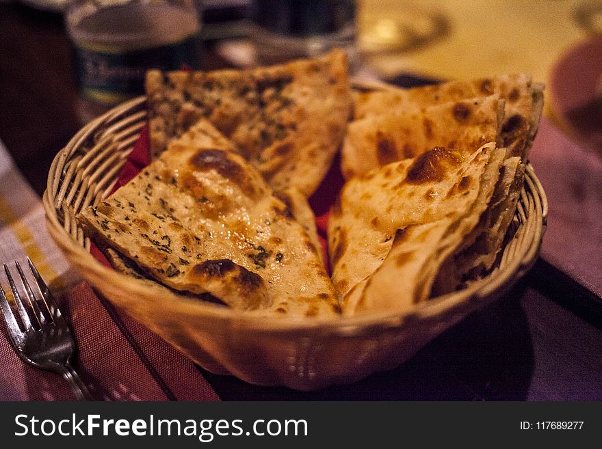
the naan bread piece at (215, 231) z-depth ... 43.3cm.
